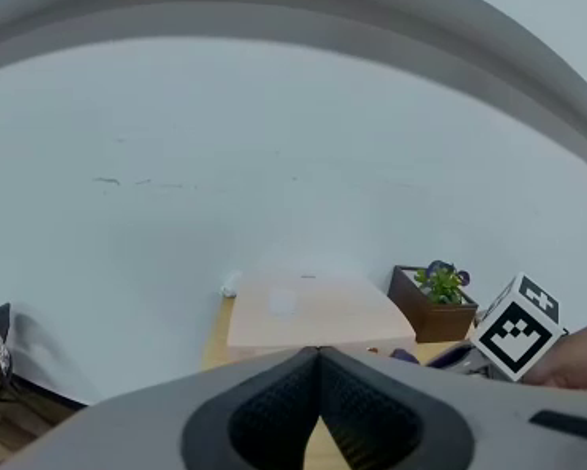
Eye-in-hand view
Which is the closer of the two, pixel column 145, row 286 or pixel column 333, row 392? Answer in a sentence.
Looking at pixel column 145, row 286 and pixel column 333, row 392, what sits nearer the lens is pixel column 333, row 392.

Depth to pixel column 333, row 177, please. Report lengths in centimetres. A rough figure will do. Answer in a sentence.
Looking through the camera, pixel column 333, row 177 is about 54 centimeters away.

Work out how far pixel column 533, row 227 is from the camera's viewpoint. Report lengths in centimetres. A rough figure will do. Answer in a sentence.
The depth at pixel column 533, row 227 is 60 centimeters.

